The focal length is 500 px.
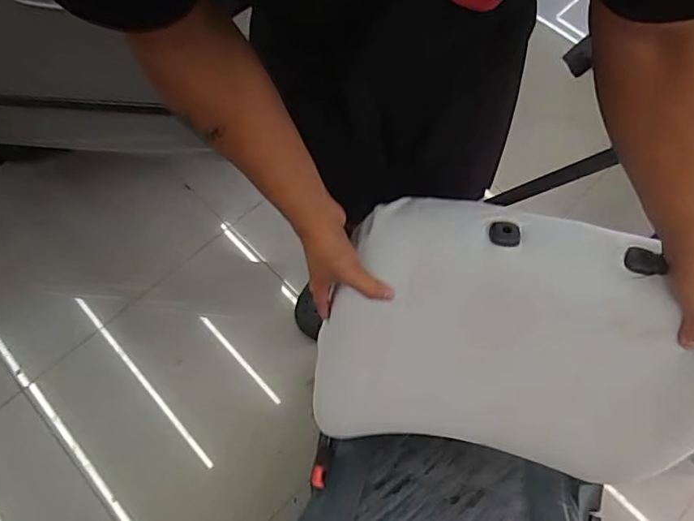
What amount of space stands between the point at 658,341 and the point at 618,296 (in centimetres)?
7.3

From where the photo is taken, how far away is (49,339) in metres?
1.53

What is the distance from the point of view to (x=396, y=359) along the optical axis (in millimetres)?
674

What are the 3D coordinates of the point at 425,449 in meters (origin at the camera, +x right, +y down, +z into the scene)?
(0.156, 0.374, 0.997)

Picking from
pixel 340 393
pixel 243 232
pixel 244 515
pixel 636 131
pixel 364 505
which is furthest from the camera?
pixel 243 232

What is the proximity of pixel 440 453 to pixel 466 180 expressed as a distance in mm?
563

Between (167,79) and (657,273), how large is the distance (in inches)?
20.78

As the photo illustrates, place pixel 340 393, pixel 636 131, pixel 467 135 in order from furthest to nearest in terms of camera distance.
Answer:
pixel 340 393 → pixel 467 135 → pixel 636 131

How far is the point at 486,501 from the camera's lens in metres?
0.94

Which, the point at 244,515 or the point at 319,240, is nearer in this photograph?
the point at 319,240

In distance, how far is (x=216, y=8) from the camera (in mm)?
442

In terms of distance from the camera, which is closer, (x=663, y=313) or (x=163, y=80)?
(x=163, y=80)

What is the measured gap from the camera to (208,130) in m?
0.47

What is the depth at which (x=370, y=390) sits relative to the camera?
73.4 cm

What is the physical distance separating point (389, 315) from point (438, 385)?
13.9cm

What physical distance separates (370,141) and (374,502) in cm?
67.6

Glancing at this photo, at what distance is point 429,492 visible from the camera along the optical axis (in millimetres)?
959

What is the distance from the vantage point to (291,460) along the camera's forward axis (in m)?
1.15

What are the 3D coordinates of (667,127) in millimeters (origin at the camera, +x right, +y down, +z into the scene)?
(262, -109, 404)

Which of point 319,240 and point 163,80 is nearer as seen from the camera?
point 163,80

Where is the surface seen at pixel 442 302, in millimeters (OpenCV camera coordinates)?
(111, 49, 585)

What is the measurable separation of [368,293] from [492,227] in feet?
0.51

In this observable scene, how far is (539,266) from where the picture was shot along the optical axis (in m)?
0.56
